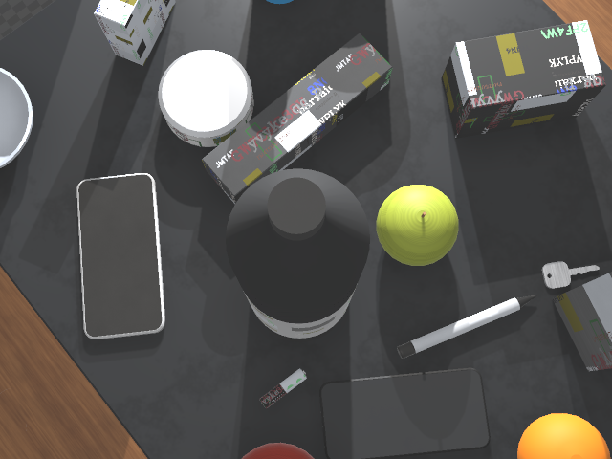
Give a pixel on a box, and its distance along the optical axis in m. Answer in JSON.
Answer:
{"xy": [298, 117], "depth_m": 0.705}

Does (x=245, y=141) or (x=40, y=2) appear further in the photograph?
(x=40, y=2)

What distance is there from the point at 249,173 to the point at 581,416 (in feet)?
1.172

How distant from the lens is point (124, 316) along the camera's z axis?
695 millimetres

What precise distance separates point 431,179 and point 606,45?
3.474 feet

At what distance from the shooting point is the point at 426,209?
0.658 m

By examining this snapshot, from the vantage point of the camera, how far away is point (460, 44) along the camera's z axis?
67.8 cm

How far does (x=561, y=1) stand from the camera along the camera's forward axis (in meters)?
1.630

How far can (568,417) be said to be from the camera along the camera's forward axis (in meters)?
0.638

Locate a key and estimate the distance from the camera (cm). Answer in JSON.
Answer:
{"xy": [562, 273], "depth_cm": 70.9}

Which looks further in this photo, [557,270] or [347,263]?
[557,270]

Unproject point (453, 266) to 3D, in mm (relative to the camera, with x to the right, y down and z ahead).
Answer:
(133, 33, 714)

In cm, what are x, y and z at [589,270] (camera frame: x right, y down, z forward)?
(25.4, 3.6, 71.0)

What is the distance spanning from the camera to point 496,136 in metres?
0.741

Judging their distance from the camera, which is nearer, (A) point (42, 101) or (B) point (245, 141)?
(B) point (245, 141)

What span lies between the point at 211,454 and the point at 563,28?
0.475 meters

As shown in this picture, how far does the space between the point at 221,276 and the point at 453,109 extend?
10.29 inches

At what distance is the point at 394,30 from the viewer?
2.509 ft

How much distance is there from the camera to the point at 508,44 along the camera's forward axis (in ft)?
2.226
